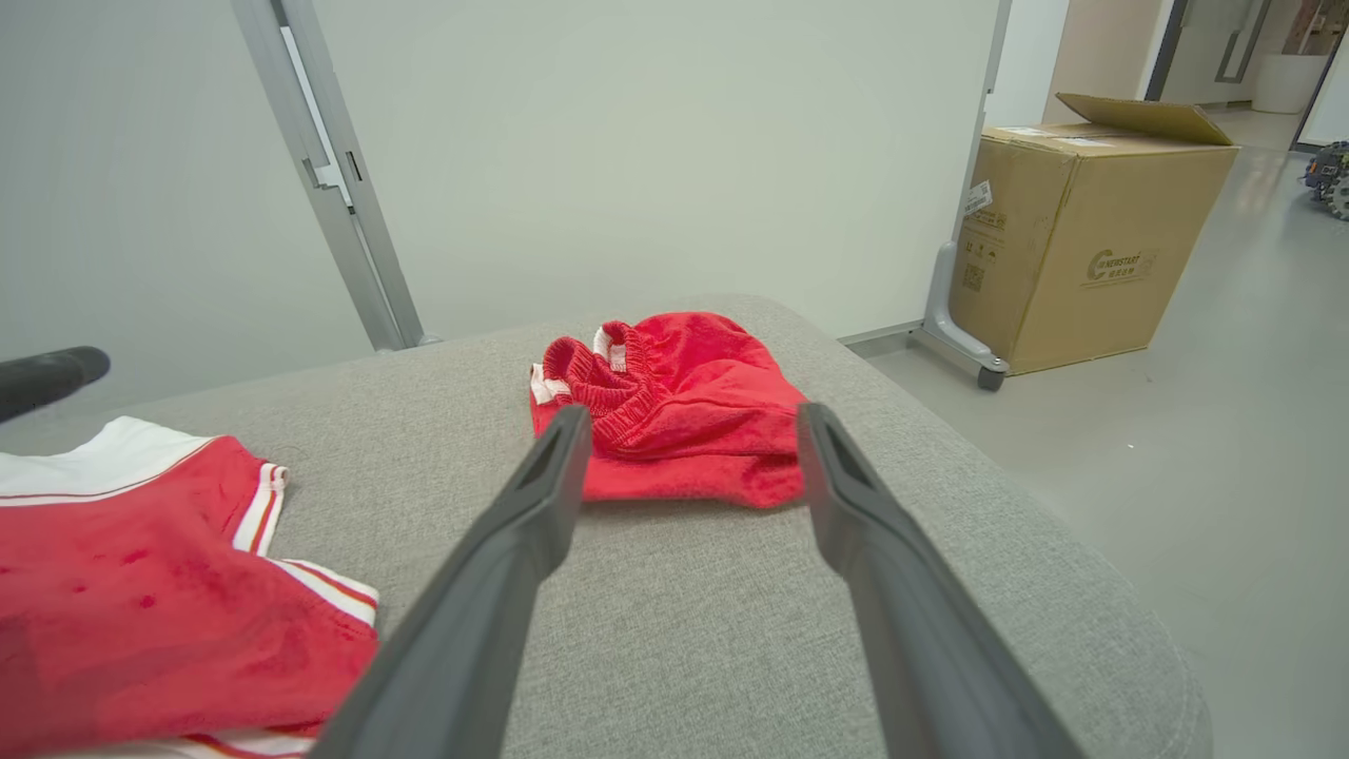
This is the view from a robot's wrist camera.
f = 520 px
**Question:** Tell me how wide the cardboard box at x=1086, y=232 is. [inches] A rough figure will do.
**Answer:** The cardboard box at x=1086, y=232: about 16 inches.

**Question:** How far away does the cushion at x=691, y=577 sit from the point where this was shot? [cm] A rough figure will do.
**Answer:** Close to 24 centimeters.

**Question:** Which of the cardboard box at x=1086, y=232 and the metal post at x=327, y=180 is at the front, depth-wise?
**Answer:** I'd say the metal post.

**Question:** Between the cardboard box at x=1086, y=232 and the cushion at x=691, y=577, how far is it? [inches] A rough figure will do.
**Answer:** Around 38 inches, point to point.

